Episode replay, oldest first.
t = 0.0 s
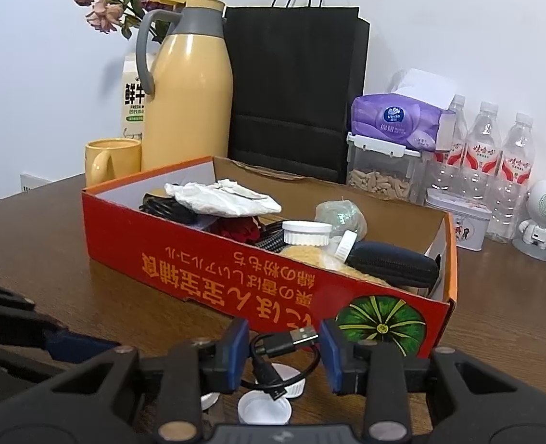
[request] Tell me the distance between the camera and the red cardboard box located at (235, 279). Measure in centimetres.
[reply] 25.3 centimeters
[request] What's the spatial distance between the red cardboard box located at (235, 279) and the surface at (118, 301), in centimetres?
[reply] 11.0 centimeters
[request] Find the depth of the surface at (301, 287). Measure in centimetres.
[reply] 23.1 centimeters
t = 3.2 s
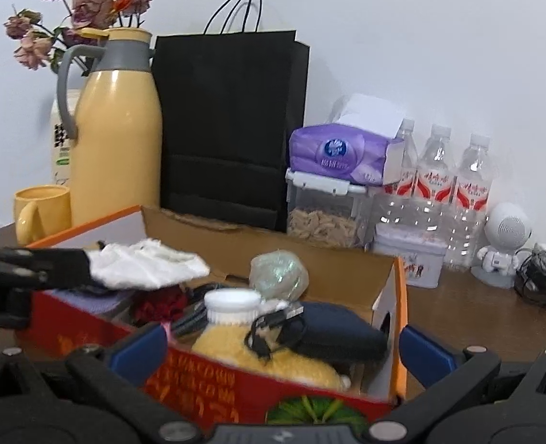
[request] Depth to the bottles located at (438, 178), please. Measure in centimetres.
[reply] 51.2 centimeters
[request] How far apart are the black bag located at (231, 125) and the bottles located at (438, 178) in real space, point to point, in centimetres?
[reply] 32.7 centimeters
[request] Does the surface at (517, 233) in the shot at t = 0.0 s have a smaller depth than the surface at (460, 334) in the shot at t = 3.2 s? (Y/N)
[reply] N
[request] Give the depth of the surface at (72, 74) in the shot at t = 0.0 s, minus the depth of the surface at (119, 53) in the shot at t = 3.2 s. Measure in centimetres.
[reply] 49.8 centimeters
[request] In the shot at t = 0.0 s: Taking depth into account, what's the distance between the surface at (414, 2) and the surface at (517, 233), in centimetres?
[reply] 45.9 centimeters
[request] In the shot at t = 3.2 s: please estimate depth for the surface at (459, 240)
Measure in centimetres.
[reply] 52.7 centimeters
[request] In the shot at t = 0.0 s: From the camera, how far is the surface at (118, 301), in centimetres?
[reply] 27.8 centimeters
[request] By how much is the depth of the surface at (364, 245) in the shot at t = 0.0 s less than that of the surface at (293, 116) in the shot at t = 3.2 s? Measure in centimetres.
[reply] 24.1 centimeters
